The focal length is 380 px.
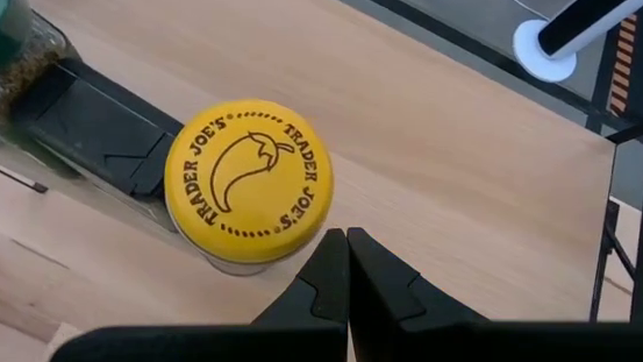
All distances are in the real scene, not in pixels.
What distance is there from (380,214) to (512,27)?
177.1 cm

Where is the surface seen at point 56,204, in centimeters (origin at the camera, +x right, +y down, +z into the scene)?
(-23.4, 2.1, 32.4)

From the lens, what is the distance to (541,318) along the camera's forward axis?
0.763 feet

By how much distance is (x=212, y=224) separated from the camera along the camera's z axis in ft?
0.33

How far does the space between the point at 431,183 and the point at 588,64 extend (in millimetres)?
1902

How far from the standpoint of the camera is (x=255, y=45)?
24.4cm

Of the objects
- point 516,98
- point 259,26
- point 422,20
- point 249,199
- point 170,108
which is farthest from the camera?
point 422,20

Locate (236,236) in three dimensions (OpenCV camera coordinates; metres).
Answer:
(-0.023, 0.015, 0.102)

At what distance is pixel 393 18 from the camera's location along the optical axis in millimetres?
1537

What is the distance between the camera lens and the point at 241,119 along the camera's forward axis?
11.1cm

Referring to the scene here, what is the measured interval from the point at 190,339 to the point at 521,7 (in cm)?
205.5

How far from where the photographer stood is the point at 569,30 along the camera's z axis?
1471 mm

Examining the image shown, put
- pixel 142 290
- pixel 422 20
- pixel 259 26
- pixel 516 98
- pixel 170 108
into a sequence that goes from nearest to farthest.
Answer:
1. pixel 170 108
2. pixel 259 26
3. pixel 516 98
4. pixel 142 290
5. pixel 422 20

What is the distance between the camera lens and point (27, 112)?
0.410 feet

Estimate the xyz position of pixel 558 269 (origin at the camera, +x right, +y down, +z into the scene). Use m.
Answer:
(0.152, 0.057, 0.245)

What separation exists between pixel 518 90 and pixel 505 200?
1.53 metres

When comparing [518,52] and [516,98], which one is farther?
[518,52]

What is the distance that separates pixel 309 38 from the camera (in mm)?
254

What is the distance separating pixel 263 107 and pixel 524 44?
71.43 inches

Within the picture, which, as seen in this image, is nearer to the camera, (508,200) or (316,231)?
(316,231)

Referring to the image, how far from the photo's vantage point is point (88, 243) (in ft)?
1.05

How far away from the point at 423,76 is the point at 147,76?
0.18 metres
